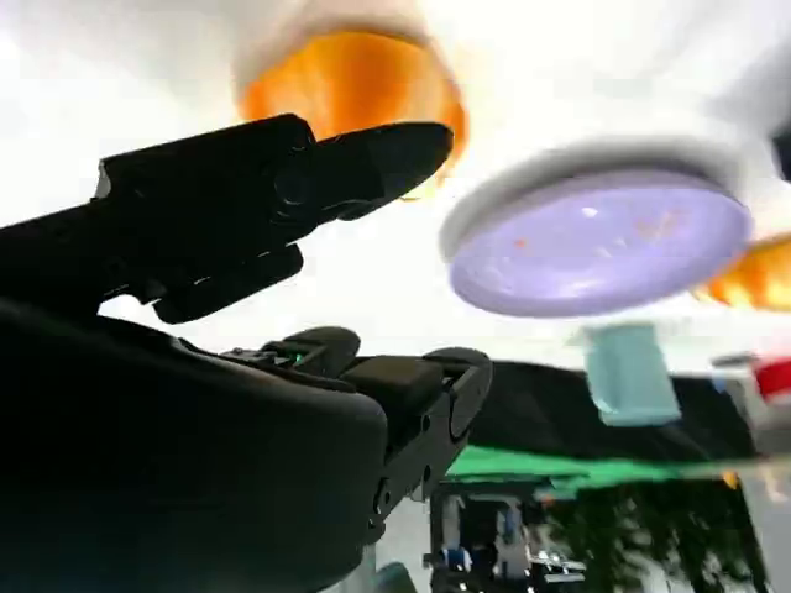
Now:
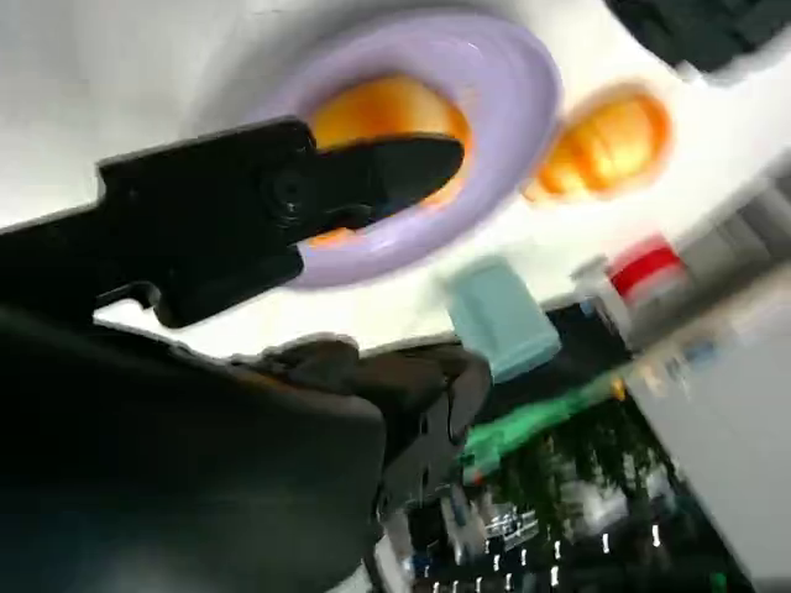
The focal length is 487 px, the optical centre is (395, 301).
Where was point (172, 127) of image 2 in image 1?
[458, 192]
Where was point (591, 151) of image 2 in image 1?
[766, 273]
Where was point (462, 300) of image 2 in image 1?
[601, 352]
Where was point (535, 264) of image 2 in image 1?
[681, 341]
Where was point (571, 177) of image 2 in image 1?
[741, 291]
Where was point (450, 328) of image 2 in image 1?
[579, 365]
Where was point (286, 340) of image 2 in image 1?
[447, 331]
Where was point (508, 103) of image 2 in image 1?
[704, 226]
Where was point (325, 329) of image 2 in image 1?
[480, 333]
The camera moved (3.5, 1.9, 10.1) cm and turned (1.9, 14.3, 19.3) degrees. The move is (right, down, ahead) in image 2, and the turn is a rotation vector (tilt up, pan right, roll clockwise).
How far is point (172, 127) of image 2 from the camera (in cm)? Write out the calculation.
In image 1: (458, 192)
Lens distortion: small
Corrected for the turn = (458, 192) rotated by (-1.9, -14.3, -19.3) degrees = (301, 214)
Shift in x = 301 - 172 = 129 px
Pixels from centre = 301 - 395 = -94 px
Depth = (focal length × move right - pixels from centre × move ahead) / shift = (487 × 3.5 - (-94) × 10.1) / 129 = (1704.5 - (-949.4)) / 129 = 2653.9 / 129 = 20.6 cm
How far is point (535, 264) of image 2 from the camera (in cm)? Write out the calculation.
In image 1: (681, 341)
Lens distortion: small
Corrected for the turn = (681, 341) rotated by (-1.9, -14.3, -19.3) degrees = (538, 284)
Shift in y = 284 - 264 = 20 px
Pixels from centre = 284 - 301 = -17 px
Depth = (focal length × move down - pixels from centre × move ahead) / shift = (487 × 1.9 - (-17) × 10.1) / 20 = (925.3 - (-171.7)) / 20 = 1097 / 20 = 54.9 cm
